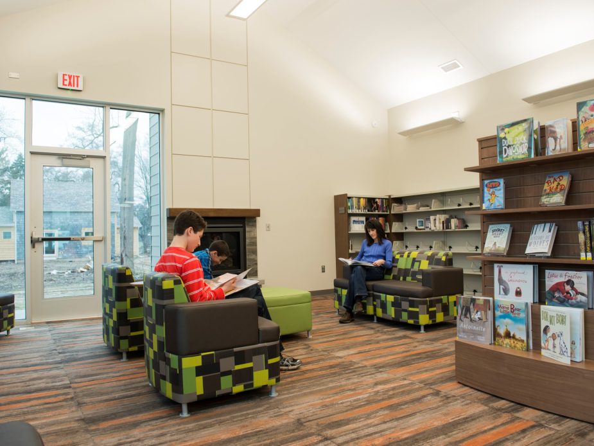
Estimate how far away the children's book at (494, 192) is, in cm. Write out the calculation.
Endpoints: (493, 178), (493, 210)
Actual size ≈ 22.1 cm
Size in the image = 210 - 178 = 32 px
Focal length ≈ 450 px
Distance = focal length × actual size / size in the image = 450 × 22.1 / 32 = 310.8 cm
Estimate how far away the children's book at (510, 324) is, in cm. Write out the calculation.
Endpoints: (512, 300), (513, 349)
Actual size ≈ 31.1 cm
Size in the image = √((513 - 512)² + (349 - 300)²) = 49 px
Distance = focal length × actual size / size in the image = 450 × 31.1 / 49 = 285.6 cm
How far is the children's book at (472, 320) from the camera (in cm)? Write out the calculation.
Endpoints: (475, 296), (475, 342)
Actual size ≈ 31.8 cm
Size in the image = 342 - 296 = 46 px
Distance = focal length × actual size / size in the image = 450 × 31.8 / 46 = 311.1 cm
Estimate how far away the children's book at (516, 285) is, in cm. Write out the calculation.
Endpoints: (493, 283), (538, 283)
Actual size ≈ 29.5 cm
Size in the image = 538 - 493 = 45 px
Distance = focal length × actual size / size in the image = 450 × 29.5 / 45 = 295.0 cm
